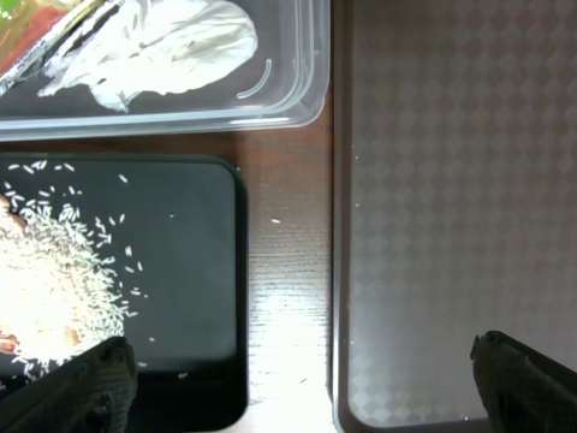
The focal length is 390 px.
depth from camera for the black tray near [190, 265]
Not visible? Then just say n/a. Looking through the camera, the black tray near [190, 265] is about 27 centimetres away.
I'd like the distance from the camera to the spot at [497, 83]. The depth of the spot at [497, 83] is 26 centimetres.
